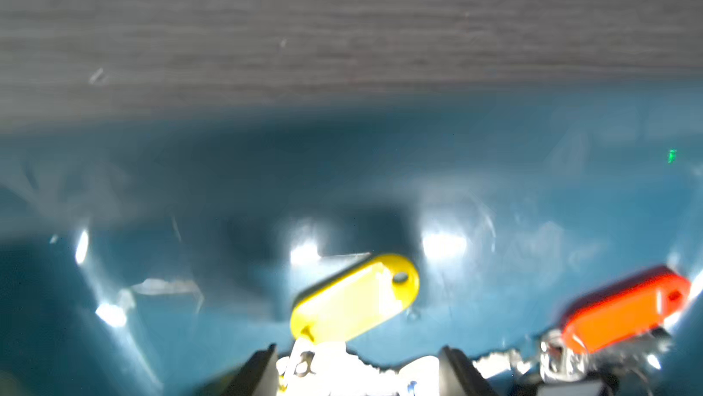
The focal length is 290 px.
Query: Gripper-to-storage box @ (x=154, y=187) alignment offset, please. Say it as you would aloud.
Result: Six centimetres left, then five centimetres up
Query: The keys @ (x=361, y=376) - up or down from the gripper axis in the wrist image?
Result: Down
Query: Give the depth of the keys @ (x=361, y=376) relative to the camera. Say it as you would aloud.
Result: Twelve centimetres
